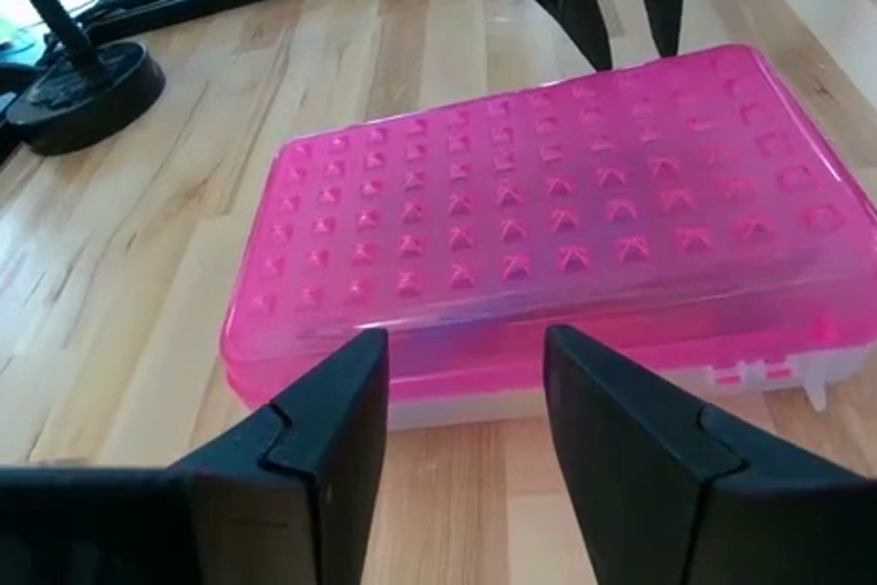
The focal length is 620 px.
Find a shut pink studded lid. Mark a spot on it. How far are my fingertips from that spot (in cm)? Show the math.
Where the fingertips would meet: pixel (470, 359), depth ≈ 11.0 cm
Shut pink studded lid: pixel (563, 205), depth ≈ 20.0 cm
Forward = object depth - fingertip depth = 20.0 - 11.0 = 9.0 cm
Right of the fingertips ≈ 3.9 cm
Down from the fingertips ≈ -3.4 cm
Distance = √(forward² + right² + down²) = √(9.0² + 3.9² + (-3.4)²) = 10.4 cm
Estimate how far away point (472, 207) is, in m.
0.21
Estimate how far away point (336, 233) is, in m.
0.22
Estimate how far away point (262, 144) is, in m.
0.41
